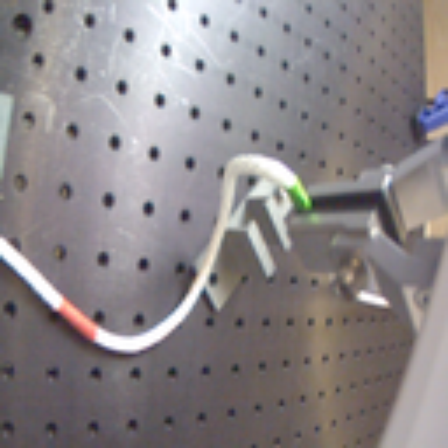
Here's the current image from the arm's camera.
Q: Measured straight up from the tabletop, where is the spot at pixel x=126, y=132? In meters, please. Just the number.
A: 0.000
